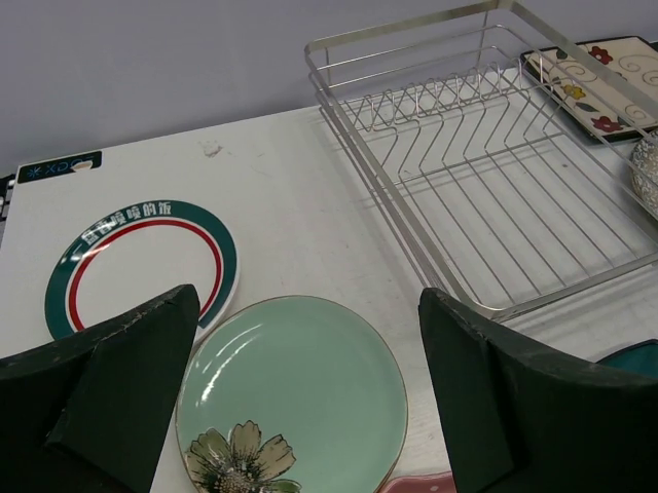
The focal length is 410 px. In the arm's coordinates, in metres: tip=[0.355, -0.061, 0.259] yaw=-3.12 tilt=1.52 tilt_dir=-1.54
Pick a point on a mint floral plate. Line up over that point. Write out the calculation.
Mint floral plate: at (297, 380)
Spot straight below the gripper: (321, 436)
Error right in the picture ≈ -0.022 m
Error up in the picture ≈ 0.047 m
Picture right, in the arm's axes = (cos(yaw), sin(yaw)) = (cos(-3.12), sin(-3.12)) = (-1.000, -0.022)
Picture up, in the arm's axes = (-sin(yaw), cos(yaw)) = (0.022, -1.000)
Move = error right × picture right + error up × picture up = -0.022 × (-1.000, -0.022) + 0.047 × (0.022, -1.000) = (0.023, -0.047) m
New position = tip + move = (0.355, -0.061) + (0.023, -0.047) = (0.378, -0.108) m
Length of the move = √(0.023² + (-0.047)²) = 0.052 m
Already lined up (within 0.02 m)? 0.052 ≥ 0.02, so no
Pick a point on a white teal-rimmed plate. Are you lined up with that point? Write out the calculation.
White teal-rimmed plate: at (134, 258)
Spot straight below the gripper: (321, 436)
Error right in the picture ≈ -0.210 m
Error up in the picture ≈ 0.181 m
Picture right, in the arm's axes = (cos(yaw), sin(yaw)) = (cos(-3.12), sin(-3.12)) = (-1.000, -0.022)
Picture up, in the arm's axes = (-sin(yaw), cos(yaw)) = (0.022, -1.000)
Move = error right × picture right + error up × picture up = -0.210 × (-1.000, -0.022) + 0.181 × (0.022, -1.000) = (0.214, -0.176) m
New position = tip + move = (0.355, -0.061) + (0.214, -0.176) = (0.569, -0.237) m
Length of the move = √(0.214² + (-0.176)²) = 0.277 m
Lined up (within 0.02 m)? 0.277 ≥ 0.02, so no
